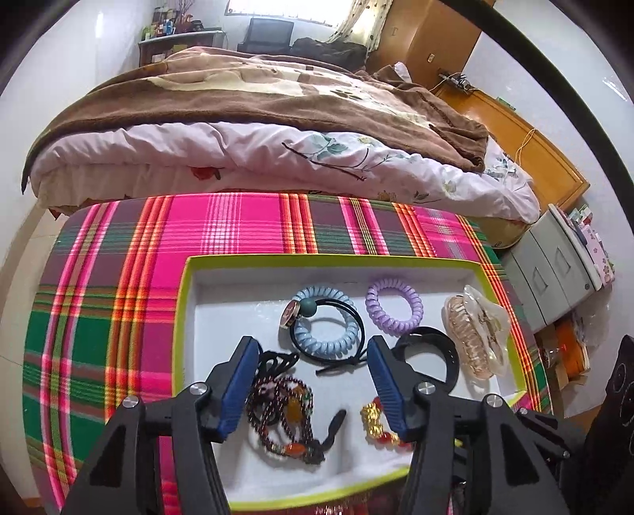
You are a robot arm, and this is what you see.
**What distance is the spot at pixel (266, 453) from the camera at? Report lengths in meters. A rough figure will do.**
0.12

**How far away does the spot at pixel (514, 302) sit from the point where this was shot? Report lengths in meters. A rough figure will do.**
0.26

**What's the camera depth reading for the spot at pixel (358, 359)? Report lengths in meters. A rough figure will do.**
0.16

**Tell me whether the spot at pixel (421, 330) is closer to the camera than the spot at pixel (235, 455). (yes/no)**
no

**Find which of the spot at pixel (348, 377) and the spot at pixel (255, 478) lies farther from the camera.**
spot at pixel (348, 377)

